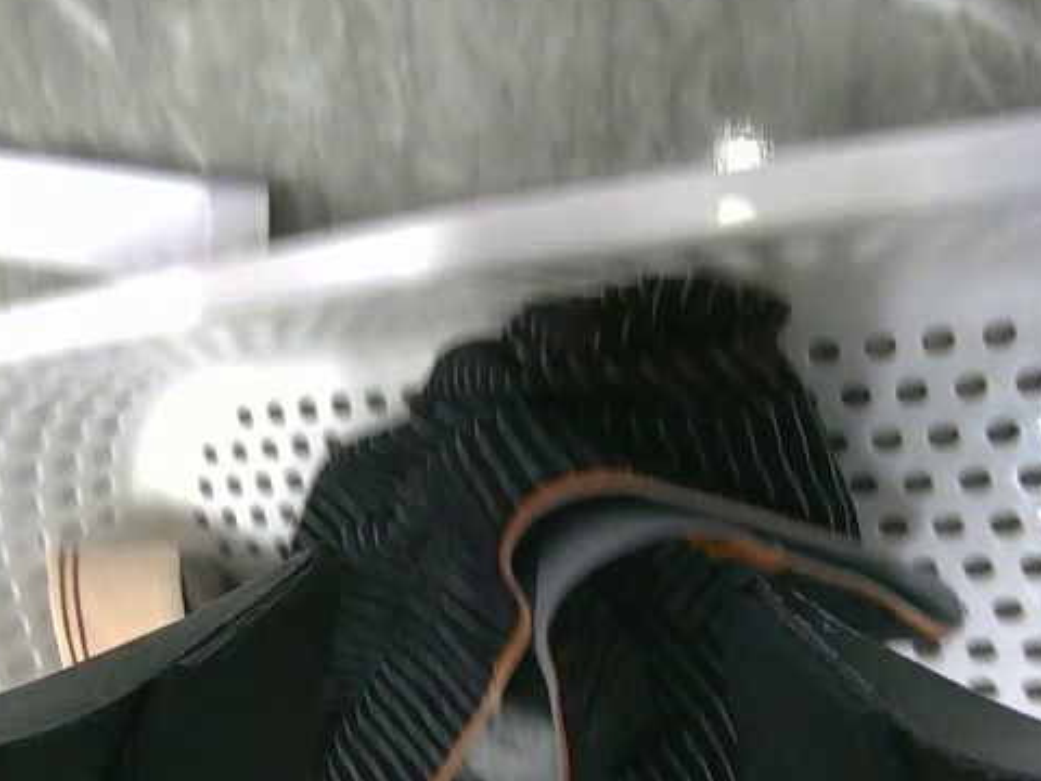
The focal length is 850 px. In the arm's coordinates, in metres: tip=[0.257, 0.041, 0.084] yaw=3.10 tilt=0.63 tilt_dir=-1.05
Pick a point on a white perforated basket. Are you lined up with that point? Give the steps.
White perforated basket: at (1026, 291)
Spot straight below the gripper: (558, 545)
Gap right in the image ≈ 0.078 m
Gap up in the image ≈ 0.044 m
Image right, in the arm's axes = (cos(yaw), sin(yaw)) = (cos(3.10), sin(3.10)) = (-0.999, 0.042)
Image up, in the arm's axes = (-sin(yaw), cos(yaw)) = (-0.042, -0.999)
Move = gap right × image right + gap up × image up = 0.078 × (-0.999, 0.042) + 0.044 × (-0.042, -0.999) = (-0.080, -0.041) m
Target = tip + move = (0.257, 0.041) + (-0.080, -0.041) = (0.177, 0.000) m
Distance to move = √((-0.080)² + (-0.041)²) = 0.090 m
Lined up (within 0.02 m)? 0.090 ≥ 0.02, so no
